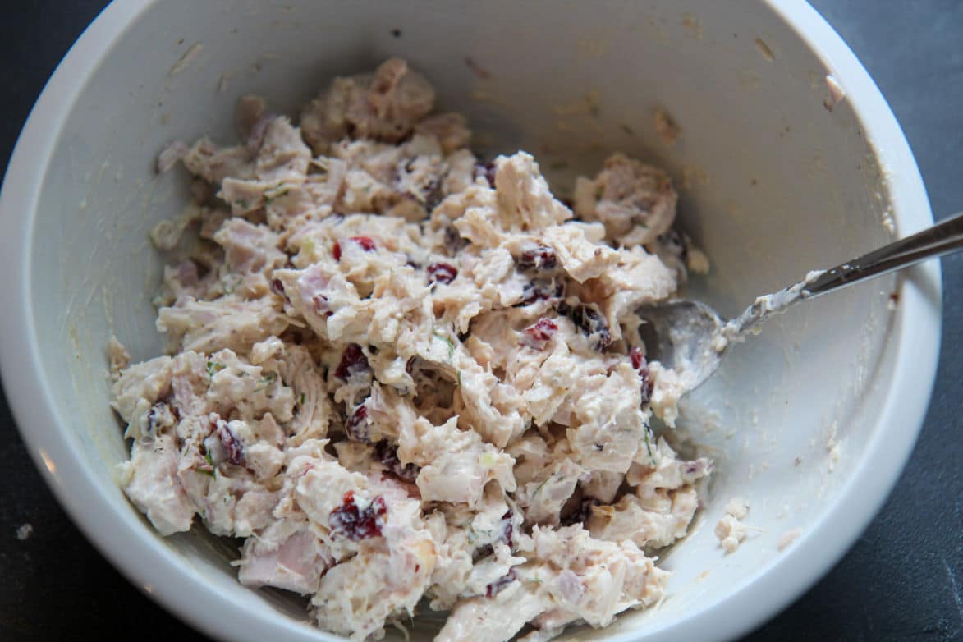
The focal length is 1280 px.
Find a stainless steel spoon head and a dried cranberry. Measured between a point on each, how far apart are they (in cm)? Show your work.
Stainless steel spoon head: pixel (684, 338), depth ≈ 41.8 cm
Dried cranberry: pixel (357, 518), depth ≈ 36.2 cm
Difference in the image plane ≈ 11.3 cm
Depth difference = 41.8 − 36.2 = 5.6 cm
Total distance = √(difference in the image plane² + depth difference²) = √(11.3² + 5.6²) = 12.6 cm
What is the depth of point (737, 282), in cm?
43.6
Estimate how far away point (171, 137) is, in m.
0.411
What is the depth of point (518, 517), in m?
0.383
